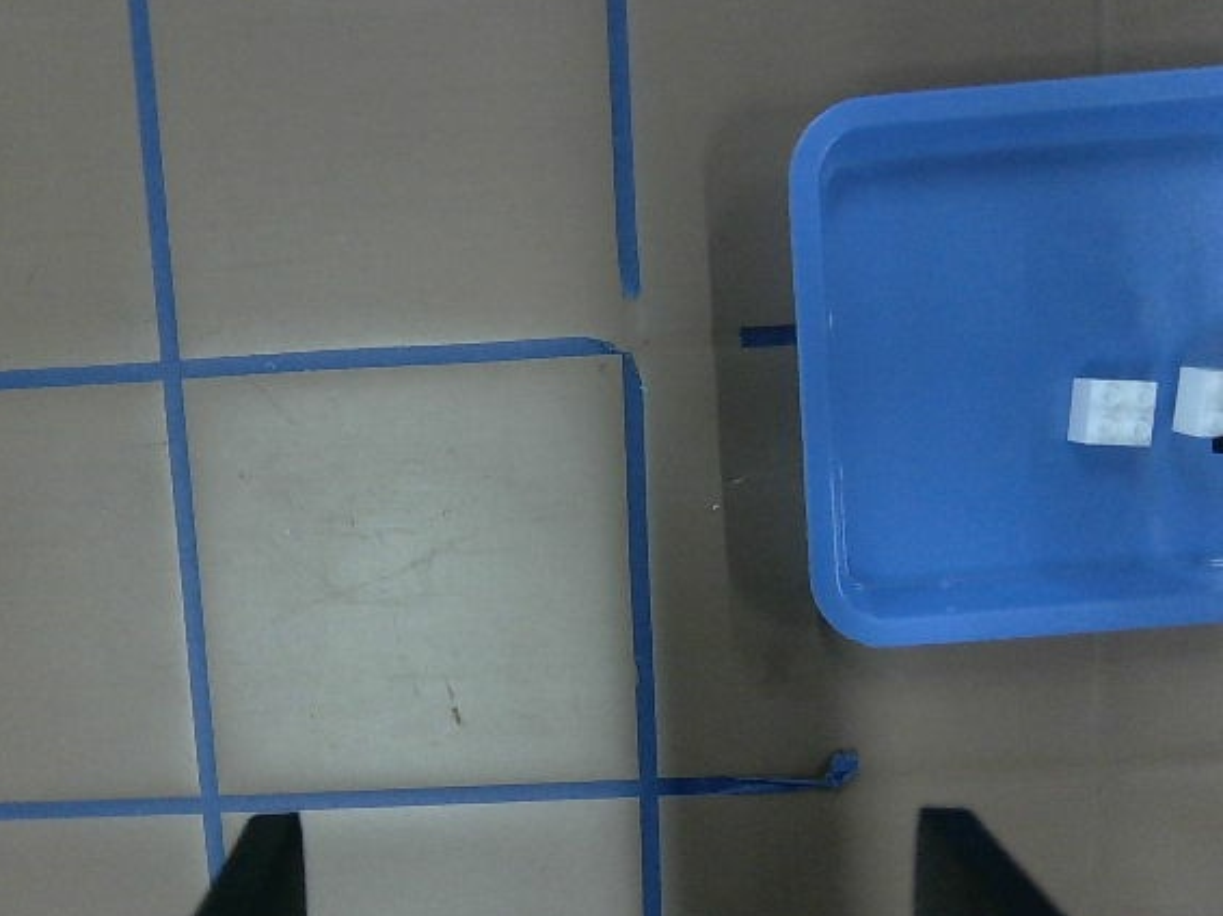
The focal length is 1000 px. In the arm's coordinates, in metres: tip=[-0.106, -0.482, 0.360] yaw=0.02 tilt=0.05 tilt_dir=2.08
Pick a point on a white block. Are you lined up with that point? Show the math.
White block: at (1109, 409)
Spot straight below the gripper: (582, 521)
Offset right in the picture ≈ 0.260 m
Offset up in the picture ≈ 0.053 m
Picture right, in the arm's axes = (cos(yaw), sin(yaw)) = (cos(0.02), sin(0.02)) = (1.000, 0.020)
Picture up, in the arm's axes = (-sin(yaw), cos(yaw)) = (-0.020, 1.000)
Move = offset right * picture right + offset up * picture up = 0.260 * (1.000, 0.020) + 0.053 * (-0.020, 1.000) = (0.259, 0.058) m
Target = tip + move = (-0.106, -0.482) + (0.259, 0.058) = (0.153, -0.424) m
Length of the move = sqrt(0.259^2 + 0.058^2) = 0.265 m
Lined up (within 0.02 m)? 0.265 >= 0.02, so no
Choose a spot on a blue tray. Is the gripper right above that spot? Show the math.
Blue tray: at (1003, 243)
Spot straight below the gripper: (582, 521)
Offset right in the picture ≈ 0.215 m
Offset up in the picture ≈ 0.138 m
Picture right, in the arm's axes = (cos(yaw), sin(yaw)) = (cos(0.02), sin(0.02)) = (1.000, 0.020)
Picture up, in the arm's axes = (-sin(yaw), cos(yaw)) = (-0.020, 1.000)
Move = offset right * picture right + offset up * picture up = 0.215 * (1.000, 0.020) + 0.138 * (-0.020, 1.000) = (0.212, 0.142) m
Target = tip + move = (-0.106, -0.482) + (0.212, 0.142) = (0.106, -0.340) m
Length of the move = sqrt(0.212^2 + 0.142^2) = 0.255 m
Lined up (within 0.02 m)? 0.255 >= 0.02, so no
